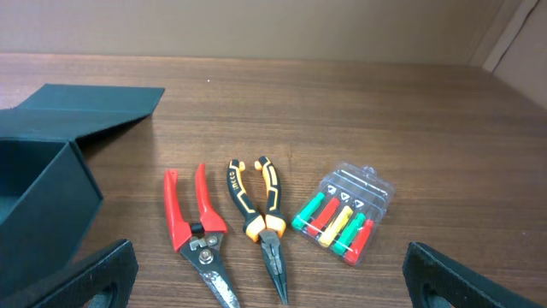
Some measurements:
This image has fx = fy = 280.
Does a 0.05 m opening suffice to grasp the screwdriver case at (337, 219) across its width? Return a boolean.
false

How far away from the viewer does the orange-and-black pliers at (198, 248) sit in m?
0.243 m

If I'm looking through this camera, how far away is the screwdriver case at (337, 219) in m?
0.278 m

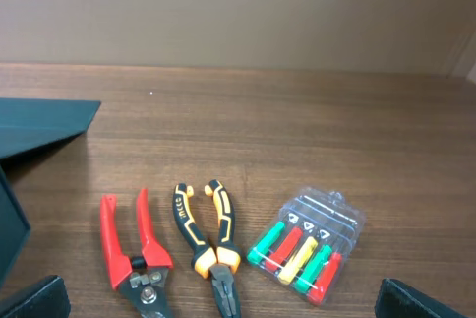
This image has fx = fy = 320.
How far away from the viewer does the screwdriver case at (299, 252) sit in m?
0.277 m

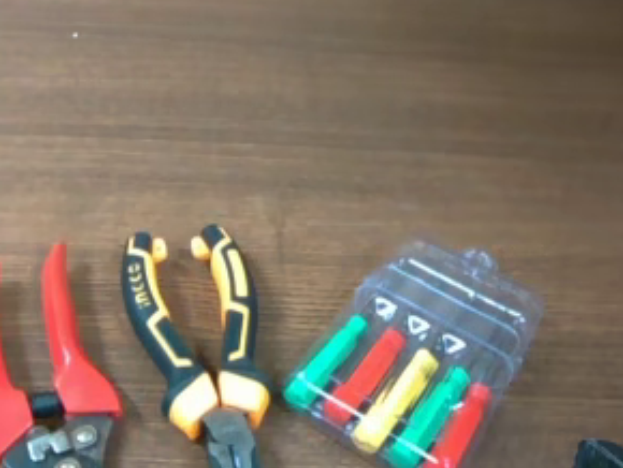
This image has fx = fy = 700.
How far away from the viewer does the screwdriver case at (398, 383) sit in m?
0.277 m

